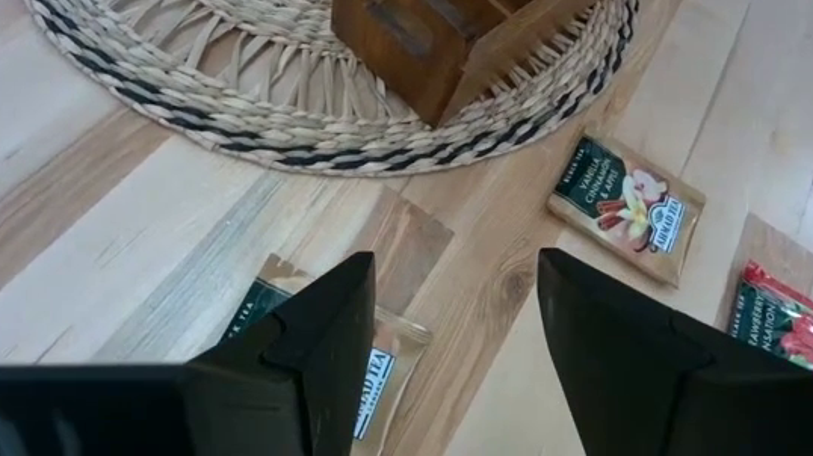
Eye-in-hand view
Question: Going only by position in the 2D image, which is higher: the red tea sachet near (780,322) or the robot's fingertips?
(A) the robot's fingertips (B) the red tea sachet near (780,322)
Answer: (A)

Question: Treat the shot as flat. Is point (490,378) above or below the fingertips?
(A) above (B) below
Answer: (B)

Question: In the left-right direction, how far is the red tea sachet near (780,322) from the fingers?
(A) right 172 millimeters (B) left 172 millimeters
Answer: (A)

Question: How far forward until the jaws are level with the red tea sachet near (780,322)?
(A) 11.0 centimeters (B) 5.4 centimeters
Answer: (A)

